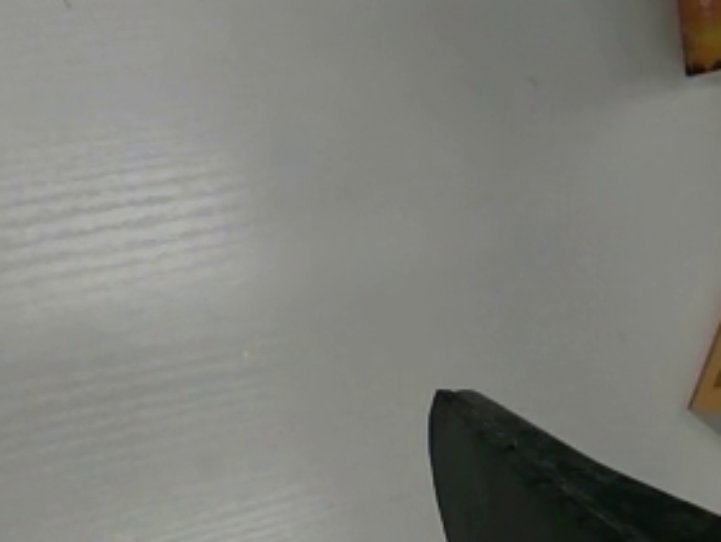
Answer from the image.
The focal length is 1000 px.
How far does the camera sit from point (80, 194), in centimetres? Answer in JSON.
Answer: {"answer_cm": 28.5}
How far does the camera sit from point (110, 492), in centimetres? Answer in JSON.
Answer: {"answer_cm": 28.8}
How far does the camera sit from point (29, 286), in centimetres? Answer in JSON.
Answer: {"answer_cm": 27.5}
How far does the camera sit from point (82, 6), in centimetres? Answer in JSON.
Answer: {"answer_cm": 28.7}
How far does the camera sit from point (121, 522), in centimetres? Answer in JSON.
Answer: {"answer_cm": 28.9}
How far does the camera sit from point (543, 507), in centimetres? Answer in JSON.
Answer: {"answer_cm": 10.7}
